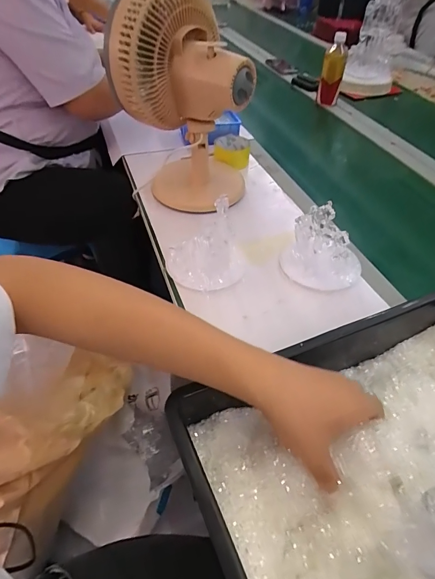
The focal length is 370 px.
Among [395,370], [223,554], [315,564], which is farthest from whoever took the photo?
[395,370]

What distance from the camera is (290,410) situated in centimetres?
32.5

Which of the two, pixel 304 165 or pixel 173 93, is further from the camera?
pixel 304 165

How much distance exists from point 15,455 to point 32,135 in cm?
66.8

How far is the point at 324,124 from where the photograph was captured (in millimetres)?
1205

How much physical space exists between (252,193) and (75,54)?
1.478 ft

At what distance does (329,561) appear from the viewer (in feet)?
1.01

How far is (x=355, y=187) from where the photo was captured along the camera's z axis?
1.21 m

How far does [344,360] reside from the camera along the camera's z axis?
474 millimetres

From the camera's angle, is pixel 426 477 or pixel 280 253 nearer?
pixel 426 477

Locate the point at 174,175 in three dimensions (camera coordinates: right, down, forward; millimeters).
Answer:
(-87, -230, 751)

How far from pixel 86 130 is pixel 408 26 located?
143.7cm

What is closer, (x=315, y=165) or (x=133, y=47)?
(x=133, y=47)

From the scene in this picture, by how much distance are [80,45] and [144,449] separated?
890 mm

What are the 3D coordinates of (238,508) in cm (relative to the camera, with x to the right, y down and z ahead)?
(1.9, 19.2, 32.7)

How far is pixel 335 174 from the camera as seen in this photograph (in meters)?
1.25

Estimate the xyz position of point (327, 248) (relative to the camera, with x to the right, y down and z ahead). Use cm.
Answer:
(16.5, -6.2, 56.3)

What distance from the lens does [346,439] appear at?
355mm

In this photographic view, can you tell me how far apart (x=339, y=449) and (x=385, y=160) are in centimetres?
105.5

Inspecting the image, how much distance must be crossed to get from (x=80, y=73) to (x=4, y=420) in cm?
67.1

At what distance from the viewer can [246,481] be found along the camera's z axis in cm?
34.7

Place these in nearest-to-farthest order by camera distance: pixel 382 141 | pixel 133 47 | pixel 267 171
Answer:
1. pixel 133 47
2. pixel 267 171
3. pixel 382 141

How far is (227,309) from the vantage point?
0.55 metres
